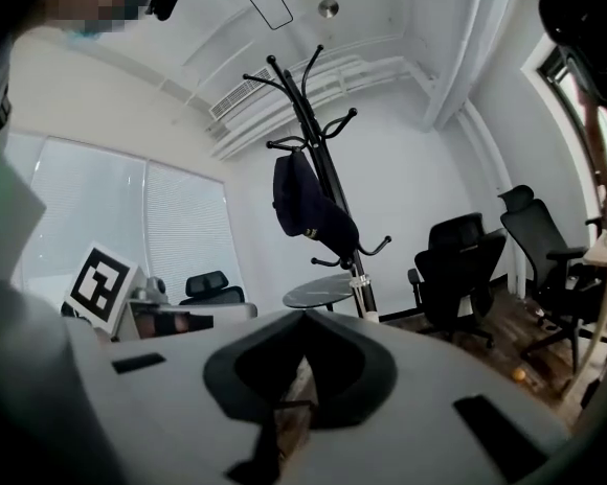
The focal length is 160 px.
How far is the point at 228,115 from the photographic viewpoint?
4.917 ft

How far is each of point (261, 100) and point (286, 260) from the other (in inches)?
79.57

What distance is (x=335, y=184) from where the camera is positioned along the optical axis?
379mm

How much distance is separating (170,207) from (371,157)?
7.527 feet

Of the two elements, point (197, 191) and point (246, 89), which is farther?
point (197, 191)

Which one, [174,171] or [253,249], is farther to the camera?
[253,249]

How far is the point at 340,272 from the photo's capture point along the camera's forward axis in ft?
5.90

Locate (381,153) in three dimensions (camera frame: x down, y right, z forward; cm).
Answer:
(-99.9, 88.7, 152.2)

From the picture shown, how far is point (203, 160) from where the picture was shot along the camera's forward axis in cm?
183.4

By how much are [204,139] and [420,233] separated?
3.12 meters

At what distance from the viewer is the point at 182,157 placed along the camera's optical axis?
155.0 cm

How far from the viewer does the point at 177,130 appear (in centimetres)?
147.5

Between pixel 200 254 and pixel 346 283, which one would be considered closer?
pixel 346 283

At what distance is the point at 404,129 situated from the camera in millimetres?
1389

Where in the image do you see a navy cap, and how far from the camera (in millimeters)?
(308, 211), 313 millimeters

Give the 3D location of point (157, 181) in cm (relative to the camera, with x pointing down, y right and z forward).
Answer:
(-63.0, -156.8, 125.6)

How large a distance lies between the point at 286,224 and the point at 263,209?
1952 millimetres

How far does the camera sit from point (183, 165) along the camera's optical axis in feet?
5.12
